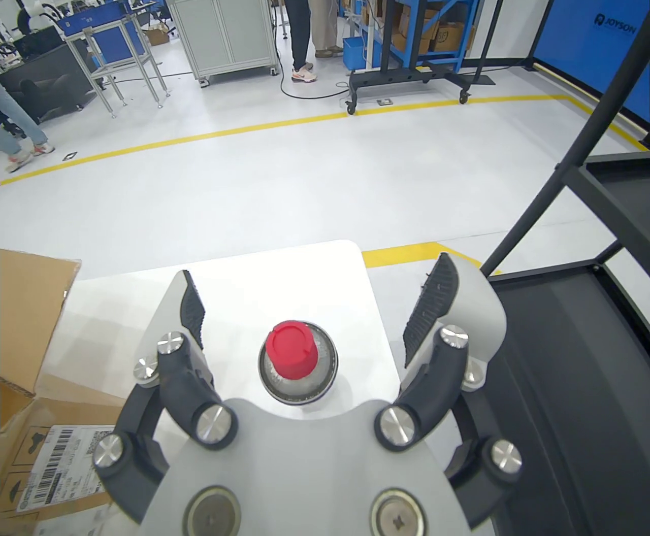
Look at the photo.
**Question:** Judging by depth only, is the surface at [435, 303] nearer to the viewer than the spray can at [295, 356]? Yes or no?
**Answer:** yes

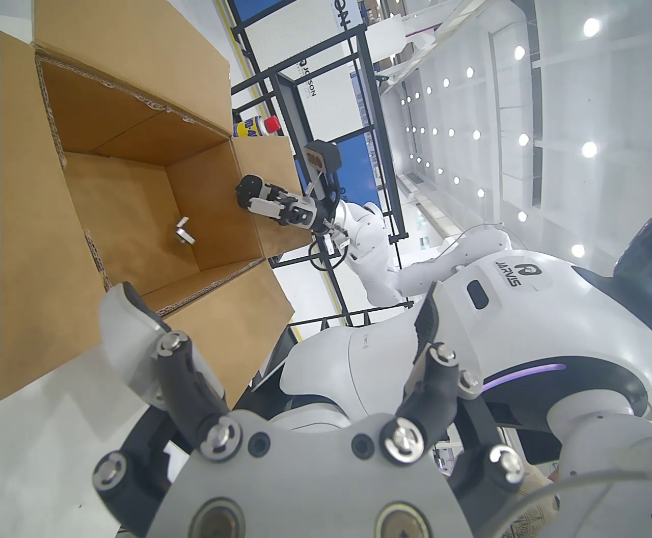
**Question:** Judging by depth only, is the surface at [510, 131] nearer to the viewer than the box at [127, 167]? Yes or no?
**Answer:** no

